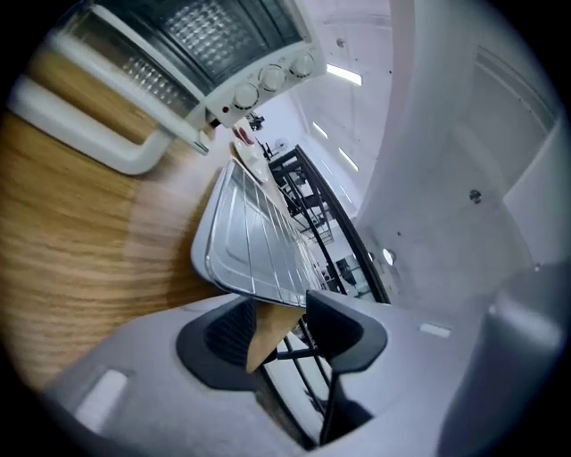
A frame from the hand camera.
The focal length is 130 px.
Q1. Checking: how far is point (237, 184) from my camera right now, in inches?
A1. ~9.1 inches

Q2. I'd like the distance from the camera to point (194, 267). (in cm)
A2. ~7.4 centimeters

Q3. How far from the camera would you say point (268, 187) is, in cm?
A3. ~43.7 centimeters

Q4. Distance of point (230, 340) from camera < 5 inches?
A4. yes

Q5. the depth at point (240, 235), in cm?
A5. ~16.8 centimeters

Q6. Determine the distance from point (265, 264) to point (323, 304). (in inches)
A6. ~4.7 inches

